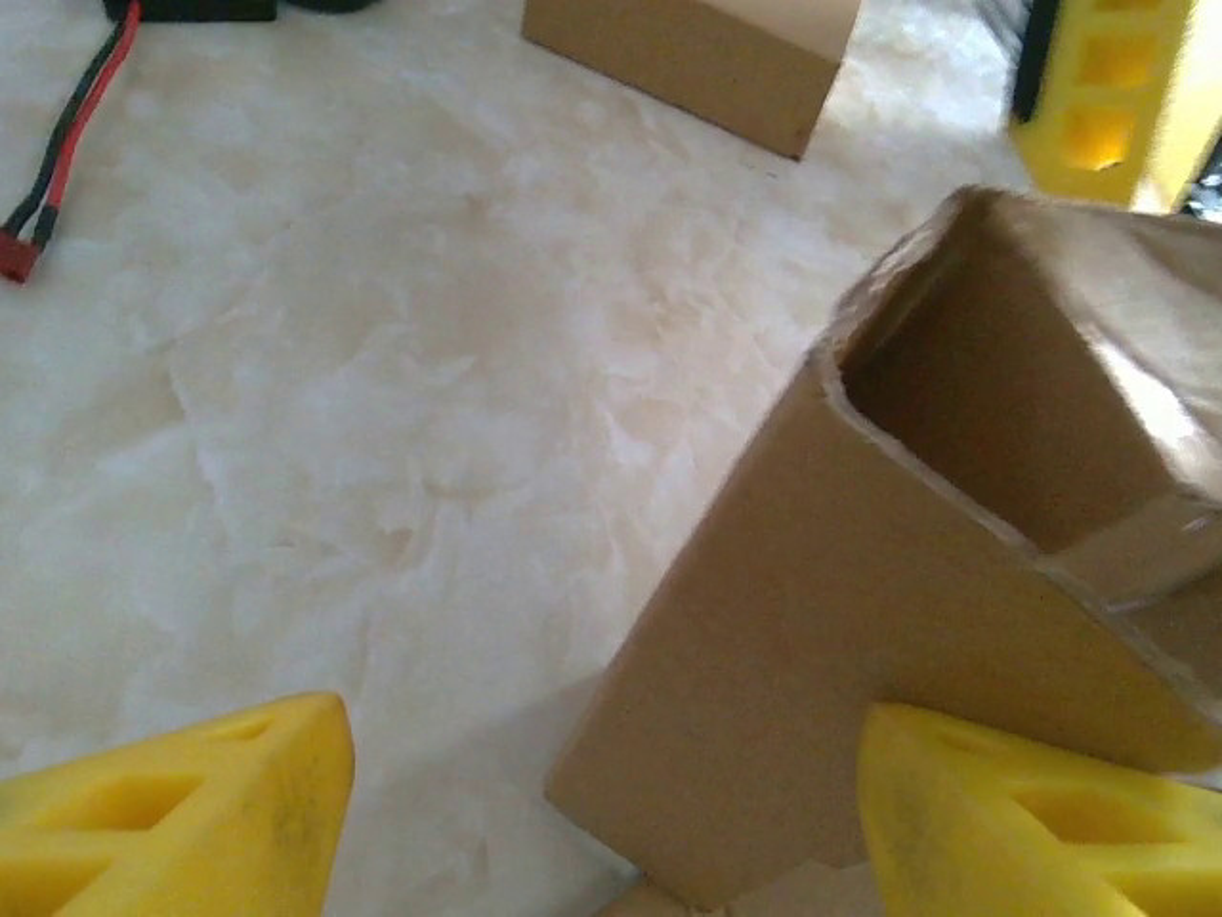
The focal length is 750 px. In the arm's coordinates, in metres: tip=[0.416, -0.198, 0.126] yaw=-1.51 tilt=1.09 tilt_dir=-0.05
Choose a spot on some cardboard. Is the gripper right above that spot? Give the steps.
Cardboard: at (749, 65)
Where the gripper would land: (502, 861)
Offset right in the image ~ 0.082 m
Offset up in the image ~ 0.333 m
Image right, in the arm's axes = (cos(yaw), sin(yaw)) = (cos(-1.51), sin(-1.51)) = (0.061, -0.998)
Image up, in the arm's axes = (-sin(yaw), cos(yaw)) = (0.998, 0.061)
Move = offset right * image right + offset up * image up = 0.082 * (0.061, -0.998) + 0.333 * (0.998, 0.061) = (0.337, -0.062) m
Goal = tip + move = (0.416, -0.198) + (0.337, -0.062) = (0.753, -0.260) m
Length of the move = sqrt(0.337**2 + (-0.062)**2) = 0.343 m
Lined up (within 0.02 m)? 0.343 >= 0.02, so no
